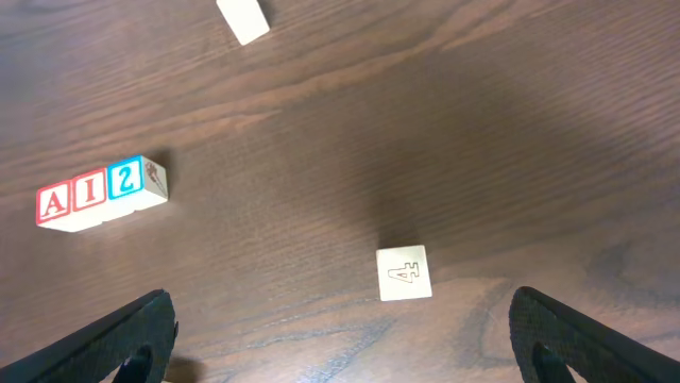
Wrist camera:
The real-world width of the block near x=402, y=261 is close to 29 mm.
